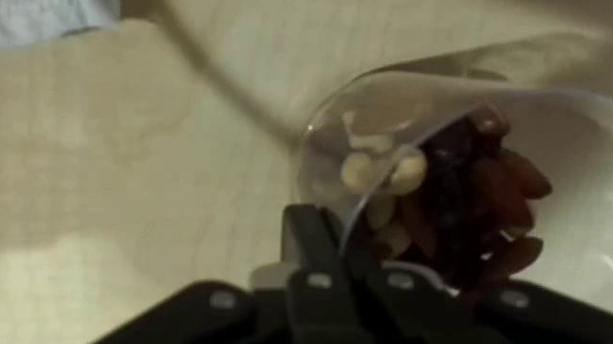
* **deeper object, pixel <399, 208> vs pixel <29, 331>:** Pixel <29, 331>
* **distance camera to pixel <572, 71>:** 239 mm
* **lens-to-pixel <49, 37> distance:** 168 mm
* **Distance (pixel <572, 71>, pixel <429, 54>):** 50 mm
* **lens-to-pixel <11, 169> distance:** 196 mm
* **viewer distance to pixel <429, 54>:** 221 mm
